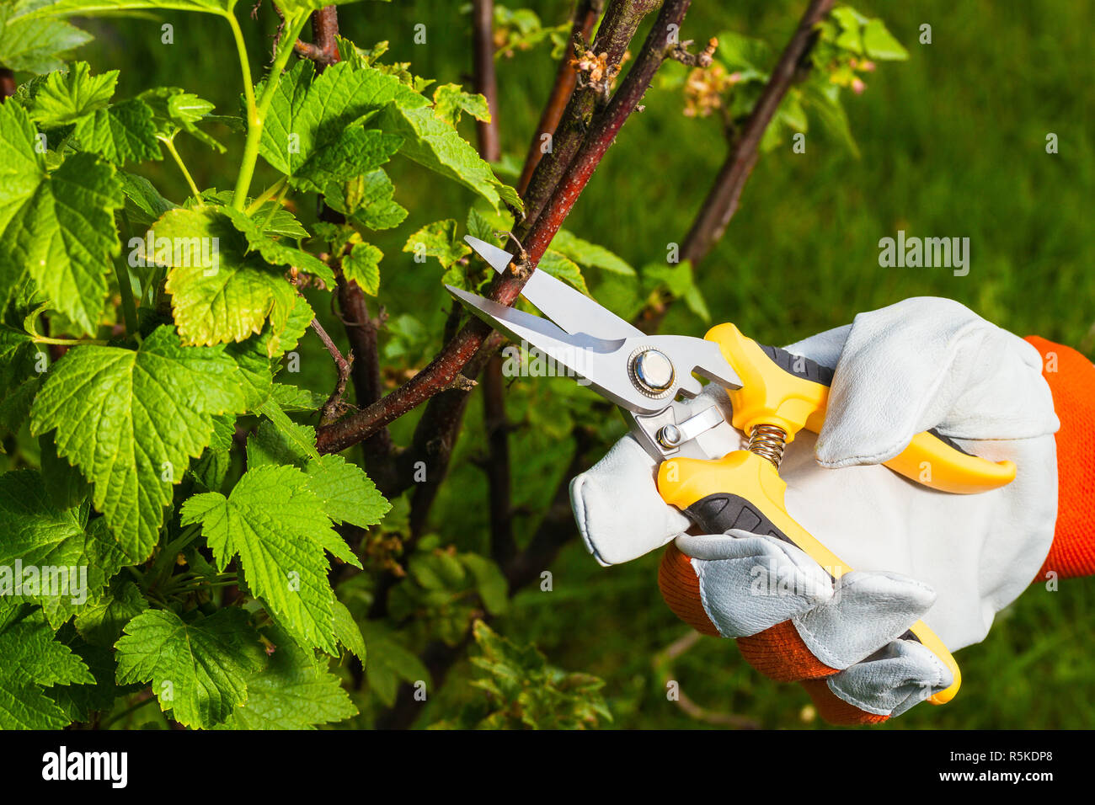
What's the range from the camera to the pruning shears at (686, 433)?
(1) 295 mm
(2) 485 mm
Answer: (2)
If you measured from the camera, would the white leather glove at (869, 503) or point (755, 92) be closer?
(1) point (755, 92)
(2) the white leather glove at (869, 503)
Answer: (2)
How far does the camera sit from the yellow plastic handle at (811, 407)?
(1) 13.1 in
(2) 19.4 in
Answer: (2)
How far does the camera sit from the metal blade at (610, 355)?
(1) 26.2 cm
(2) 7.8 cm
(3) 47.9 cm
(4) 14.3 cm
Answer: (3)
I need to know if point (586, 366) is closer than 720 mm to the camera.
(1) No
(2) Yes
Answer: (2)
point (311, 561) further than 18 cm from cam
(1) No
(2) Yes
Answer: (2)
